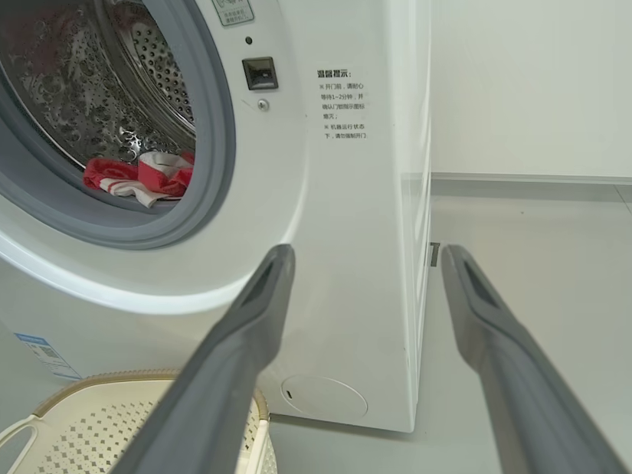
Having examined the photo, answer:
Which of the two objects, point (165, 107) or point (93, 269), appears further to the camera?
point (165, 107)

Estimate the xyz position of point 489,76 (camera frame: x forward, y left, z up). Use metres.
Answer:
(0.727, -0.342, 0.320)

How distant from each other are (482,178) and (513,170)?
0.231ft

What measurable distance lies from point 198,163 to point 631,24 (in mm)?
769

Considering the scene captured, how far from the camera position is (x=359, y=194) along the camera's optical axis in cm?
27.7

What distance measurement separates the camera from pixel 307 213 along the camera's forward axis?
29.9cm

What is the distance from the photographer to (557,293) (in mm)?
637

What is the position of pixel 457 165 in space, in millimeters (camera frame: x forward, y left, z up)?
(861, -330, 169)

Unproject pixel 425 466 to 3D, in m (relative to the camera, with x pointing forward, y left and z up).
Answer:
(0.449, -0.135, -0.287)

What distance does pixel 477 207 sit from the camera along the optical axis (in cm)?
89.1

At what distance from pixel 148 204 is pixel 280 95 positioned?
0.822ft

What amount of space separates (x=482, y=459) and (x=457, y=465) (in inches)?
1.26

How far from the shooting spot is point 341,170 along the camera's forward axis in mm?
269

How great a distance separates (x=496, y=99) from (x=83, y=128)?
73.8 centimetres

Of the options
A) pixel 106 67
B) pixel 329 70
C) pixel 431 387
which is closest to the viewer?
pixel 329 70

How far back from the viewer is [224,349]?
77 millimetres

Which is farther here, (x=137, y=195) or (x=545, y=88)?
(x=545, y=88)

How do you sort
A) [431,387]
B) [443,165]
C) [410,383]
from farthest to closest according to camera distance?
[443,165]
[431,387]
[410,383]

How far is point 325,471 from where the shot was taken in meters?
0.467

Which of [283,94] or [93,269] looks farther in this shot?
[93,269]

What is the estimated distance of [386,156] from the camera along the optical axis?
25.5 centimetres

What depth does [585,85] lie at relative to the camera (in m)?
0.682

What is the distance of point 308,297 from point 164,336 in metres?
0.209
